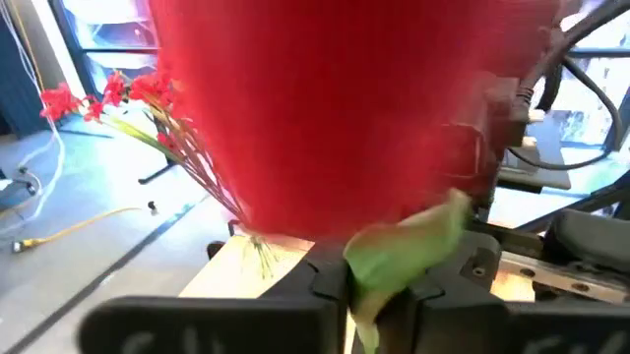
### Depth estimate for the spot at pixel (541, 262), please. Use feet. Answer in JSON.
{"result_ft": 0.5}

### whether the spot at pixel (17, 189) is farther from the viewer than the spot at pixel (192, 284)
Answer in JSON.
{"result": true}

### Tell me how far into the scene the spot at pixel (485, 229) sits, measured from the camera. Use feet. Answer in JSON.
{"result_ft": 0.5}

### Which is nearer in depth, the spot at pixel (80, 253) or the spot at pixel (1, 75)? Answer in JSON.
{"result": "spot at pixel (80, 253)"}

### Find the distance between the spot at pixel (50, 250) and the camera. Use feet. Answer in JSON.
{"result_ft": 6.5}

